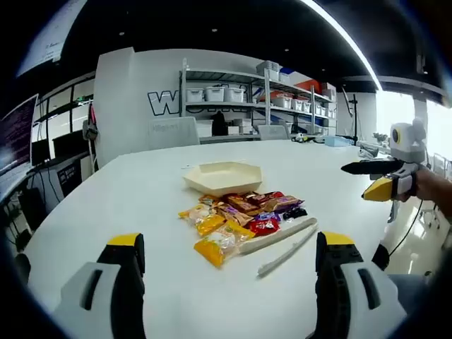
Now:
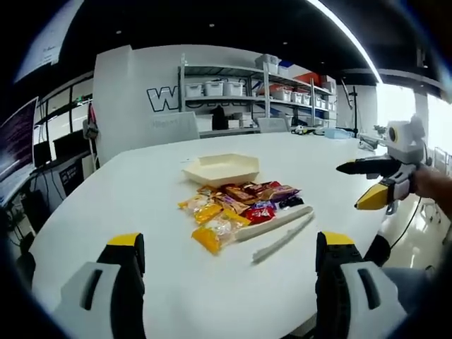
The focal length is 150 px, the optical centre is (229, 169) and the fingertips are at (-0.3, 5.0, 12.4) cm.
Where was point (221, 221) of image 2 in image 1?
[225, 233]
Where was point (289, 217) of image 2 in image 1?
[293, 229]
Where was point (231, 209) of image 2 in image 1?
[234, 220]
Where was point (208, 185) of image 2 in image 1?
[210, 194]
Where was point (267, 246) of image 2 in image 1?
[273, 260]
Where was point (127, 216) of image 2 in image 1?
[126, 220]
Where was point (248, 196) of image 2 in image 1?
[252, 207]
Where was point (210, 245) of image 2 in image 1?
[214, 259]
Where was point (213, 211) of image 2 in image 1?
[216, 222]
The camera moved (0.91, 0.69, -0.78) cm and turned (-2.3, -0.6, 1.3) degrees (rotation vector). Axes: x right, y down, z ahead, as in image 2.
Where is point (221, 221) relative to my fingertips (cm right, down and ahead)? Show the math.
In image 1: (225, 233)
Lens distortion: small
Without the rotation = (225, 233) rotated by (2.3, 0.6, -1.3) degrees = (228, 226)
Disparity in x = 228 - 221 = 7 px, too small to triangulate
Depth ≈ 20.1 cm
Right of the camera ≈ -1.1 cm
Down from the camera ≈ 7.2 cm
From the fingertips = (right, down, depth) - fingertips = (-1.1, 7.2, 20.1) - (-0.3, 5.0, 12.4) = (-0.8, 2.2, 7.7) cm
Between the fingers? no
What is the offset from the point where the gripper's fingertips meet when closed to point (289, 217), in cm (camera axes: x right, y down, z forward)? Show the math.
In image 1: (293, 229)
Lens distortion: too large to triangulate
Depth ≈ 21.8 cm
Right of the camera ≈ 9.7 cm
Down from the camera ≈ 7.6 cm
From the fingertips = (right, down, depth) - fingertips = (9.7, 7.6, 21.8) - (-0.3, 5.0, 12.4) = (10.0, 2.6, 9.4) cm
Between the fingers? no
